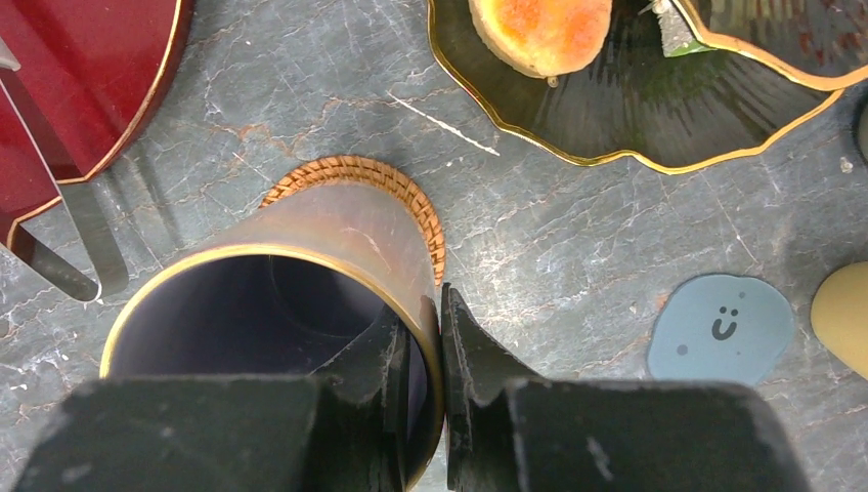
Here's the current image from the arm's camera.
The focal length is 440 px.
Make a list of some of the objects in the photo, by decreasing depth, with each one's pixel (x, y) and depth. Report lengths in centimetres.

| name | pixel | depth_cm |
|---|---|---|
| blue smiley coaster | [713, 327] | 26.6 |
| woven rattan coaster | [334, 169] | 23.7 |
| red plate | [97, 71] | 22.5 |
| dark green plate | [695, 111] | 22.5 |
| metal tongs | [79, 200] | 20.3 |
| round orange pastry | [537, 38] | 18.5 |
| dark green plate | [817, 44] | 10.8 |

